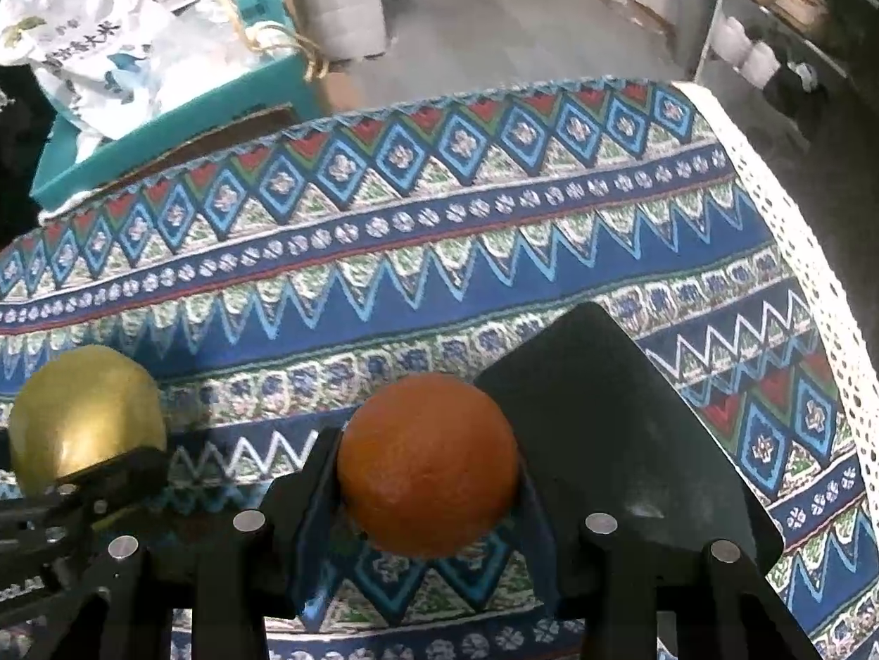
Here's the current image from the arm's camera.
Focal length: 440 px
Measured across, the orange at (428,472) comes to 43 mm.
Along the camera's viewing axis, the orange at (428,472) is 88 mm out.
